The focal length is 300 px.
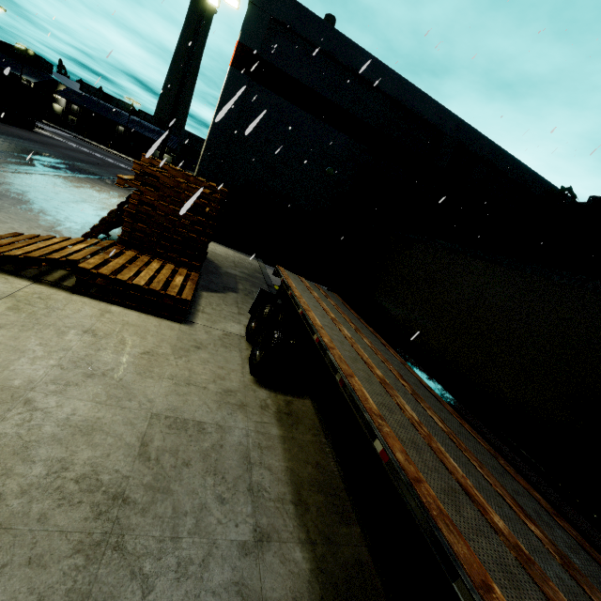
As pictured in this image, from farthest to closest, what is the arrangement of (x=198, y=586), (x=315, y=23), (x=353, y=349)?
(x=315, y=23)
(x=353, y=349)
(x=198, y=586)

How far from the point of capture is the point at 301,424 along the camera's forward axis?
4.67 meters

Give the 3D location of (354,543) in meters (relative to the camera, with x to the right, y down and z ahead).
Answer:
(0.57, 2.58, 3.20)

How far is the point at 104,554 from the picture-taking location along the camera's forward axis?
2.26 meters

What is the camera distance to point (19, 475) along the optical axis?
250cm

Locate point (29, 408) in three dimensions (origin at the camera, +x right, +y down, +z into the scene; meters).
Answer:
(-2.77, 1.11, 3.07)

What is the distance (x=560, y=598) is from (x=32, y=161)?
2401 centimetres

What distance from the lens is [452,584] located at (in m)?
1.66

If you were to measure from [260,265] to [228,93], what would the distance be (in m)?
7.71

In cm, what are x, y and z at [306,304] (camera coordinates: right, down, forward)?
(11, 8, 563)

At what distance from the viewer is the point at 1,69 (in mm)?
57031

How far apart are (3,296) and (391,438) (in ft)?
18.8

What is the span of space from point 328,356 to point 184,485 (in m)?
2.06

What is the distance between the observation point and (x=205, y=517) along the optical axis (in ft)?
9.20

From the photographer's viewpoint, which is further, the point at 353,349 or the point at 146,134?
the point at 146,134

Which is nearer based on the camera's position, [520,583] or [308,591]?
[520,583]

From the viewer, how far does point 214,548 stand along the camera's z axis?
2602mm

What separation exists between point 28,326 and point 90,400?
172cm

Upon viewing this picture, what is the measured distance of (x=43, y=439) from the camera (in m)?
2.86

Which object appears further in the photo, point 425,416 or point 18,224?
point 18,224

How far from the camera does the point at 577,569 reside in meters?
2.24

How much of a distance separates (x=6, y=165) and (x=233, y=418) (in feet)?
54.8

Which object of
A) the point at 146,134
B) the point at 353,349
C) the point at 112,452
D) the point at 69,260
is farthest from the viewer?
the point at 146,134
